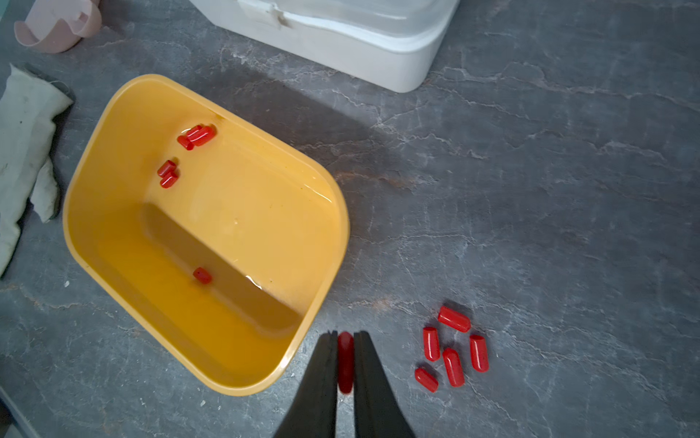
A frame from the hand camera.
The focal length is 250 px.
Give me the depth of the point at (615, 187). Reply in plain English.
The depth of the point at (615, 187) is 18.3cm.
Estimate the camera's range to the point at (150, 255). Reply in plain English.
Seen from the camera, the point at (150, 255) lies at a depth of 25.1cm.
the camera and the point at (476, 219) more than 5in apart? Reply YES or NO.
YES
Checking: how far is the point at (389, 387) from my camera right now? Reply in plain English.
Looking through the camera, the point at (389, 387) is about 6.8cm away.
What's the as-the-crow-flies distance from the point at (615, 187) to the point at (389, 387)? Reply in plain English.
Going straight from the point at (615, 187) to the point at (389, 387) covers 23.2cm.
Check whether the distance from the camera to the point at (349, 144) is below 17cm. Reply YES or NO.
NO
